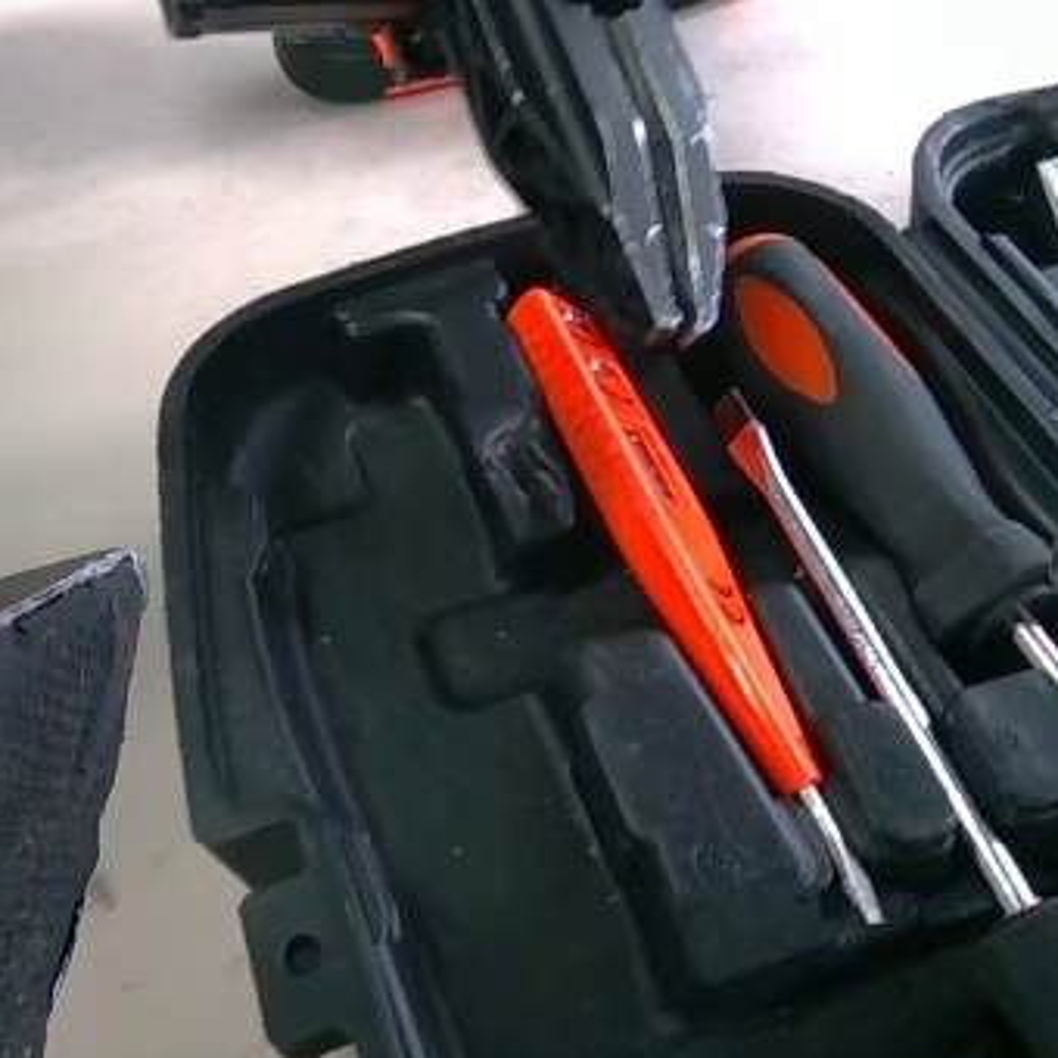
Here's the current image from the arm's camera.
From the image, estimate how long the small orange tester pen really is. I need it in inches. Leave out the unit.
5

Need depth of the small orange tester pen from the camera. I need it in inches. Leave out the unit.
7

